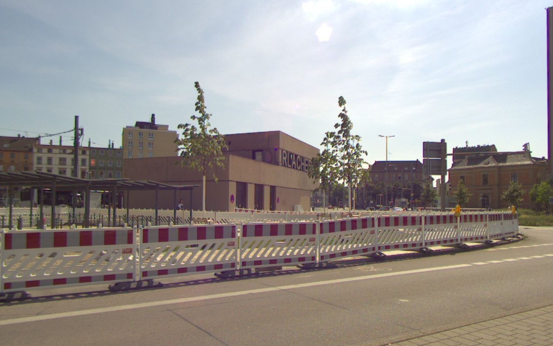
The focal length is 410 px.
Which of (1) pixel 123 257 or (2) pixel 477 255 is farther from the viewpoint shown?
(2) pixel 477 255

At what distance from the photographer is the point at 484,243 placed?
14744 mm

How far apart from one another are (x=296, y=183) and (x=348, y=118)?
22.5 m

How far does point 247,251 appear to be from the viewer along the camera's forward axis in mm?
11569

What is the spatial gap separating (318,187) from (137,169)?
14122mm

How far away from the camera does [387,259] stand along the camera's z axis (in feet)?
34.4

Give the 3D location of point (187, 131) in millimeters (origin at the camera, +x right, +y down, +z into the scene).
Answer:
(-3240, -1452, 14665)

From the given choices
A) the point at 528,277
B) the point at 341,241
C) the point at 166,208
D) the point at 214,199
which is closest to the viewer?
the point at 528,277

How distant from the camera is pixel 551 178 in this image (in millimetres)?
79259

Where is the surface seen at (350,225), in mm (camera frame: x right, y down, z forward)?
(1884, 1313, 10527)

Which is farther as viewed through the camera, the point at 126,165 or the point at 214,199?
the point at 126,165

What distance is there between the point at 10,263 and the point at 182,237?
4.50 meters

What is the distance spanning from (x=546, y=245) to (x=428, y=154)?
17461 mm

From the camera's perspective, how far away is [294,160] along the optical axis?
130 ft

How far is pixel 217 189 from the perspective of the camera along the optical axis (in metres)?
26.7

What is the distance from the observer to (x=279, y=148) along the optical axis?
1417 inches

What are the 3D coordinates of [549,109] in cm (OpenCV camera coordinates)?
(5136, -1133, 8025)

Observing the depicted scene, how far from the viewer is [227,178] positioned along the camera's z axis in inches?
1051

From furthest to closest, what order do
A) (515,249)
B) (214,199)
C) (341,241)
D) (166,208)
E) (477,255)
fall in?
(214,199), (166,208), (341,241), (515,249), (477,255)

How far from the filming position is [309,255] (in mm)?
9675

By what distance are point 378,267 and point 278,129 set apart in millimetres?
27086

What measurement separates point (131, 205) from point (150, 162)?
4.87 meters

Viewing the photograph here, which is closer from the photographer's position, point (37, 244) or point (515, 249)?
point (37, 244)
